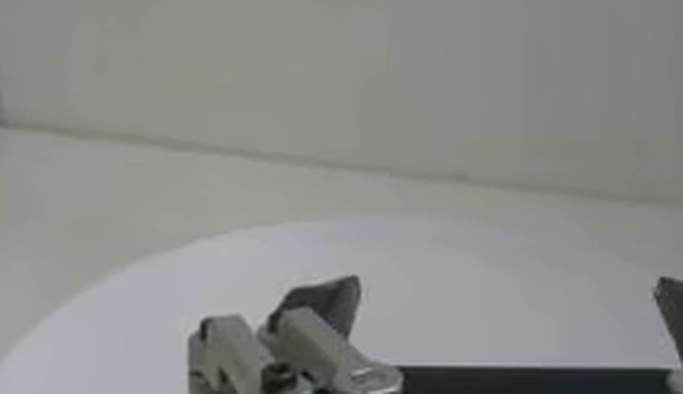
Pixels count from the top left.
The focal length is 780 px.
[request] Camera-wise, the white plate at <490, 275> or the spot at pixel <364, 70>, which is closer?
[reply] Should be the white plate at <490, 275>.
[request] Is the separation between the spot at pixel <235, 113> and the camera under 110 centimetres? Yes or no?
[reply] Yes
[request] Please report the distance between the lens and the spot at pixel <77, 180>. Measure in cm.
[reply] Somewhere near 54.5 centimetres.
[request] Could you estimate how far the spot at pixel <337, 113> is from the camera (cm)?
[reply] Roughly 59.7 centimetres from the viewpoint.
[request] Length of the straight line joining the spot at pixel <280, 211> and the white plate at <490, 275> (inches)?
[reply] ~6.1 inches
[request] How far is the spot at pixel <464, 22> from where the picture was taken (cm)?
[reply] It's 55.9 centimetres away.
